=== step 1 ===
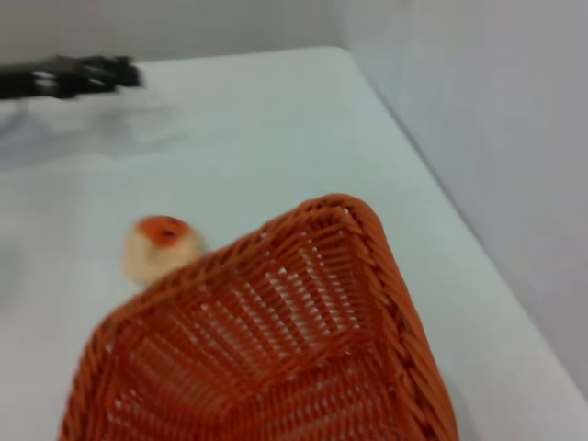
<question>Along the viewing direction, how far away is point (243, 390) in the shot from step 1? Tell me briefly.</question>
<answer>It's about 40.1 cm away.</answer>
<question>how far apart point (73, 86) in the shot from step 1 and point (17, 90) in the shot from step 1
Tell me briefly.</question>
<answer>Roughly 5.1 cm in a straight line.</answer>
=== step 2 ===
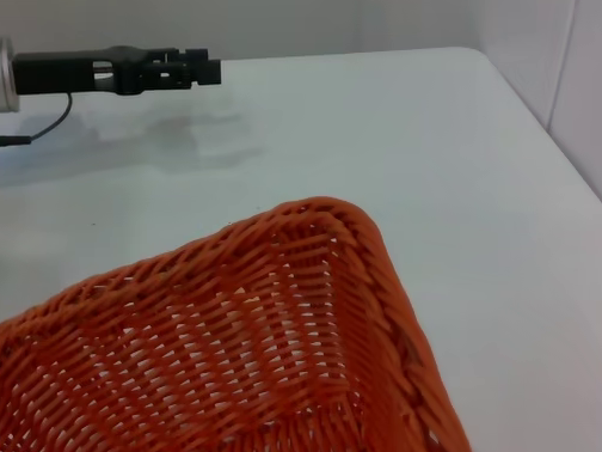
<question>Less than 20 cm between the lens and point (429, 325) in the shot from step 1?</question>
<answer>No.</answer>
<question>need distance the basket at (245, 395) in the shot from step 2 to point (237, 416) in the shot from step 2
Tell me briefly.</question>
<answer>Best guess: 1.3 cm.</answer>
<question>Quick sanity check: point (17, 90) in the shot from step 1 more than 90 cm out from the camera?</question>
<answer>No.</answer>
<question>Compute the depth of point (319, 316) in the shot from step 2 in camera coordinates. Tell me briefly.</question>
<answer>I'd estimate 39.5 cm.</answer>
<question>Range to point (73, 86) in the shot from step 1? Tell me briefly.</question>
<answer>Looks like 56.6 cm.</answer>
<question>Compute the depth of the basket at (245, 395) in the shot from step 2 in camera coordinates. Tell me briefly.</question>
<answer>Estimated at 40.2 cm.</answer>
